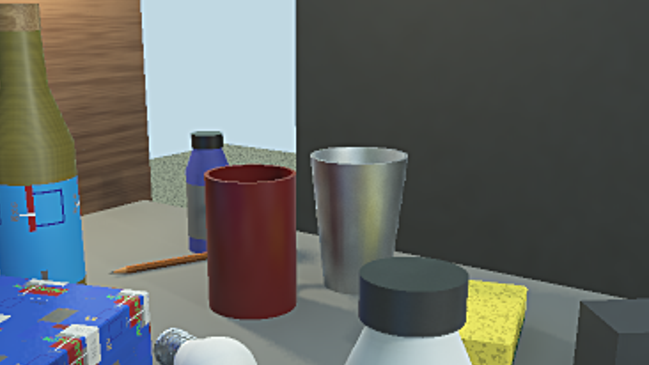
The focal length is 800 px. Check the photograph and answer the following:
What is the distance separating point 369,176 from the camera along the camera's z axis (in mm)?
626

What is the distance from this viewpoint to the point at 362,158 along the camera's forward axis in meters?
0.698

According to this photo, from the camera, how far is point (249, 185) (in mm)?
580

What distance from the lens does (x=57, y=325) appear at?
0.376 metres

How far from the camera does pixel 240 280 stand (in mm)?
596

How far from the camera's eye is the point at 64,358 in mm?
347

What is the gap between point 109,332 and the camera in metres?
0.384
